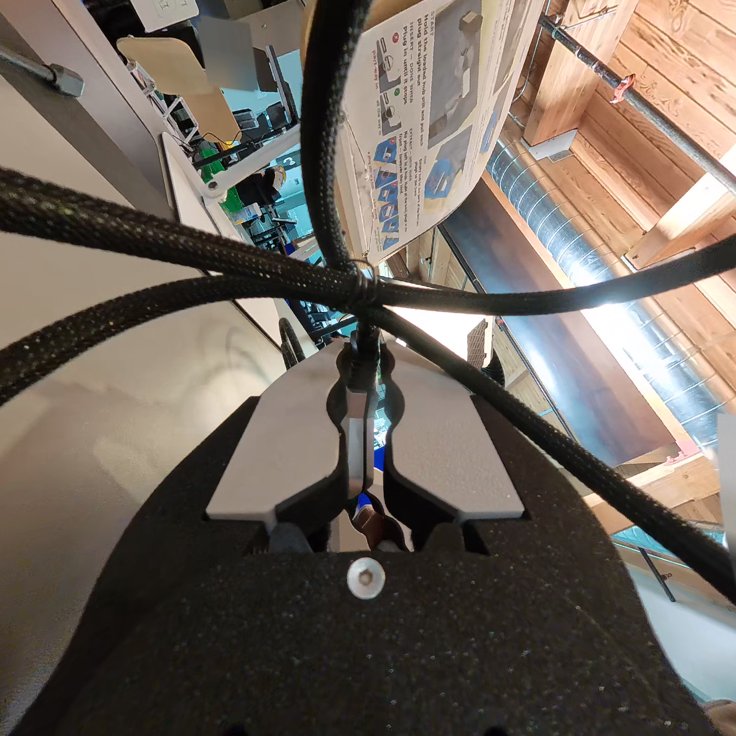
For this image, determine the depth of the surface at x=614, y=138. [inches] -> Looks like 84 in.
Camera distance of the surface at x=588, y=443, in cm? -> Roughly 204 cm.
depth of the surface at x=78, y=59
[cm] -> 19 cm.
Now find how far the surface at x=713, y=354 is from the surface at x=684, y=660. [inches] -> Roughly 85 in.
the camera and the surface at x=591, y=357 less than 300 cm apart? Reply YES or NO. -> YES.
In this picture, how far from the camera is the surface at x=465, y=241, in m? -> 2.65 m.
